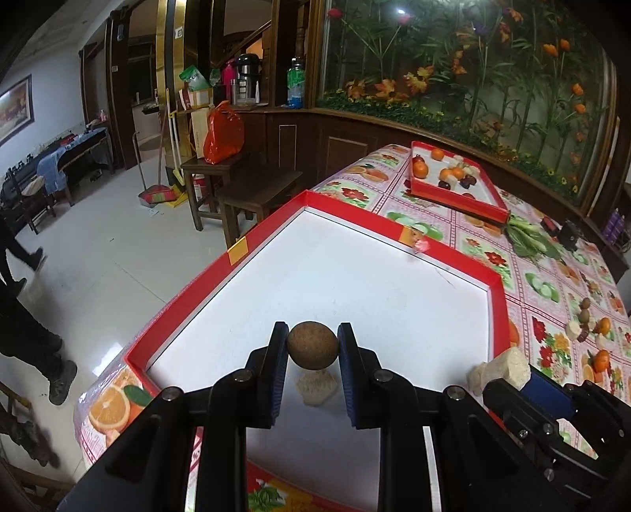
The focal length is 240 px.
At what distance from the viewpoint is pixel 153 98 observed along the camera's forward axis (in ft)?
9.691

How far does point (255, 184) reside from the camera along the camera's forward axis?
109.9cm

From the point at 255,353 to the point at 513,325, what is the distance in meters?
0.281

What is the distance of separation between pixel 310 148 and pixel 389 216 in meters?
1.183

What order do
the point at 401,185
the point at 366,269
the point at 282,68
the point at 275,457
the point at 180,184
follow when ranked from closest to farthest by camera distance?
the point at 275,457 → the point at 366,269 → the point at 401,185 → the point at 282,68 → the point at 180,184

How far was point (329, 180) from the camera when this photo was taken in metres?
0.406

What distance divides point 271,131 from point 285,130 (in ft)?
0.253

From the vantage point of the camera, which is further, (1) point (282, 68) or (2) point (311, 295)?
(1) point (282, 68)

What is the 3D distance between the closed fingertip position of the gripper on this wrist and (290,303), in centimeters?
7.5

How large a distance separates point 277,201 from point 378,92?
807 mm

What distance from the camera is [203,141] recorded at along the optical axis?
3.694 feet

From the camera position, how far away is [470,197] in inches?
13.90

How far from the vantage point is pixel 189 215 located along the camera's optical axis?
163.5cm

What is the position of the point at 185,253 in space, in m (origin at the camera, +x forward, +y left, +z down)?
(1.355, 0.781, -0.081)

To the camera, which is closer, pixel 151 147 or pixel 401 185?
pixel 401 185

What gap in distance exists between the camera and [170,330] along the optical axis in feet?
0.521

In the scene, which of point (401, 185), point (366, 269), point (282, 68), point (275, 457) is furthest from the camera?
point (282, 68)

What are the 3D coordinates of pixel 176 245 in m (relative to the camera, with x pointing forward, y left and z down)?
(1.394, 0.880, -0.136)

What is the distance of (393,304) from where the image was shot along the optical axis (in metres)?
0.212

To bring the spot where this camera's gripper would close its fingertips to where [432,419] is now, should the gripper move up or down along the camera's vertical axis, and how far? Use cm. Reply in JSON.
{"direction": "down", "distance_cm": 1.7}

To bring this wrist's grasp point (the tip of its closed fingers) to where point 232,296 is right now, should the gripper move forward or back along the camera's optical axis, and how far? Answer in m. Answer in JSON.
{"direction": "forward", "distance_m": 0.070}

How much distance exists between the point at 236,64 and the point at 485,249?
1.812 meters

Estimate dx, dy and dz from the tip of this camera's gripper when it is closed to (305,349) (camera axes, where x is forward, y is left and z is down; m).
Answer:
(-0.026, 0.003, 0.002)

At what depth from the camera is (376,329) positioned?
192 mm

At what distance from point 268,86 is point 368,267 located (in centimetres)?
145.5

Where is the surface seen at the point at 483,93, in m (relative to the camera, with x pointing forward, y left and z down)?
(0.770, -0.878, -0.890)

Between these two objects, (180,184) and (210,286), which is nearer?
(210,286)
